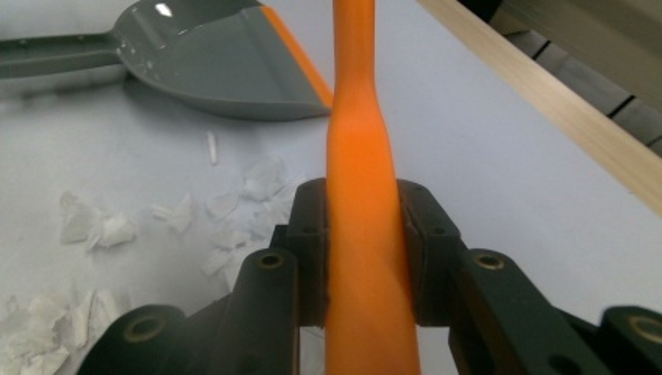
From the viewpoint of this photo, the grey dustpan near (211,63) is 29.5 cm away.
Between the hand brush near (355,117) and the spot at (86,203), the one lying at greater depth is the spot at (86,203).
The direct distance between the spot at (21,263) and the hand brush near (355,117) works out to 19.8 cm.
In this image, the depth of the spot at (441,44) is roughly 36.1 cm.
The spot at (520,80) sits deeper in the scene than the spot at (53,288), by 20.0 cm.
